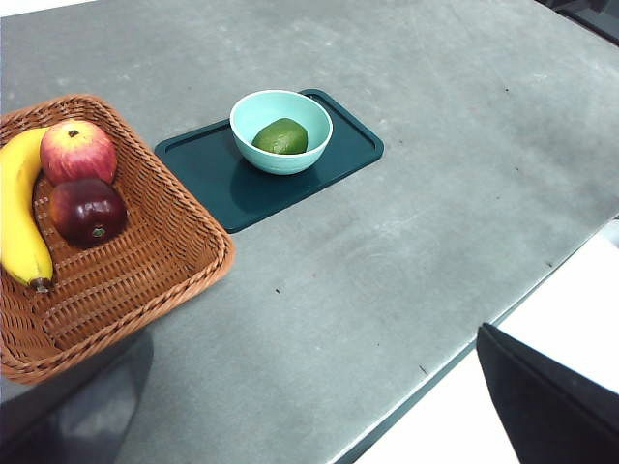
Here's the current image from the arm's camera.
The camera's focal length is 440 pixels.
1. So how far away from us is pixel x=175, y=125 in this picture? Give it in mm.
Approx. 576 mm
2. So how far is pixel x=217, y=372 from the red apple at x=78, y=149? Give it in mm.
Approx. 251 mm
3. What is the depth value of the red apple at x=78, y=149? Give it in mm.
Approx. 425 mm
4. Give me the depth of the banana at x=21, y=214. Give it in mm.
Approx. 405 mm
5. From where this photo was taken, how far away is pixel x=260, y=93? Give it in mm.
Approx. 544 mm
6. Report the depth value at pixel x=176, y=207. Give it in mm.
Approx. 427 mm
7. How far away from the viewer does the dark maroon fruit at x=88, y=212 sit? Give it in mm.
Approx. 400 mm
